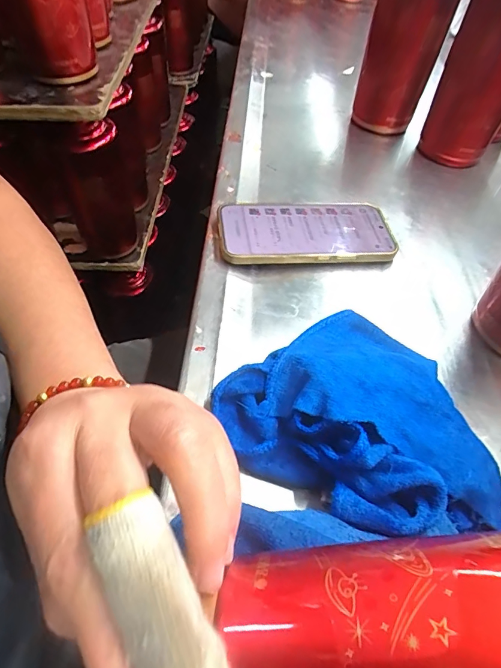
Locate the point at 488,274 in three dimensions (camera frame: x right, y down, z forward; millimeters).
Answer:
(213, -53, 378)

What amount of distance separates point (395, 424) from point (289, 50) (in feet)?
2.392

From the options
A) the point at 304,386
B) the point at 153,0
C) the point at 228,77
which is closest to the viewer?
the point at 304,386

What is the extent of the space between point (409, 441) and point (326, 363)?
0.064 meters

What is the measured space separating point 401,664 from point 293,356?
0.184 m

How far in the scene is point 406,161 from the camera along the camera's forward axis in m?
0.512

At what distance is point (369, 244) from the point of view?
0.380 meters

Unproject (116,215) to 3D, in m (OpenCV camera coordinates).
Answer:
(-0.176, -0.155, 0.555)

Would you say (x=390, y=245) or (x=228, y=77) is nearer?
(x=390, y=245)

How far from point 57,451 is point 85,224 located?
0.482 meters

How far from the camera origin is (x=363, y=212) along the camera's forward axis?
15.99 inches

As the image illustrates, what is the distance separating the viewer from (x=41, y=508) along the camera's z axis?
13.7cm

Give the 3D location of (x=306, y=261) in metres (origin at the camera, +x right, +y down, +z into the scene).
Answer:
(0.049, -0.064, 0.373)

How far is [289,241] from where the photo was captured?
1.228ft

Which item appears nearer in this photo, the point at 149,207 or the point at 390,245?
the point at 390,245

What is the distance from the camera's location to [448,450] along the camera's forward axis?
9.38 inches

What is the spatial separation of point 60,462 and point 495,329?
0.306 metres

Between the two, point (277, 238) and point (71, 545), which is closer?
point (71, 545)

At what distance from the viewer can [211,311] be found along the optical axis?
331 mm

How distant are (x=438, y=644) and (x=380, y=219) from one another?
0.353 meters

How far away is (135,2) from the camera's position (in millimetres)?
619

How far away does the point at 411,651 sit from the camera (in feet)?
0.375

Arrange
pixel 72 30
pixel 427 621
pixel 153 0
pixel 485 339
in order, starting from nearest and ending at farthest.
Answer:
pixel 427 621, pixel 485 339, pixel 72 30, pixel 153 0
